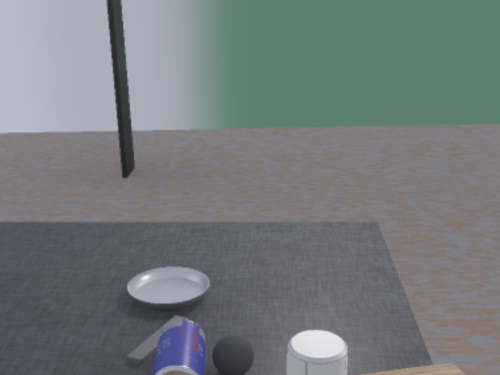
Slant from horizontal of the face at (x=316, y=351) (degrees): 2
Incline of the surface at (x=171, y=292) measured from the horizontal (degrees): 0
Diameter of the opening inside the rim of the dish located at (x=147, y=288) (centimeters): 13.8
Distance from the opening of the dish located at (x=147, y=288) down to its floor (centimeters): 1.6
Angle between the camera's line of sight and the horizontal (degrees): 18
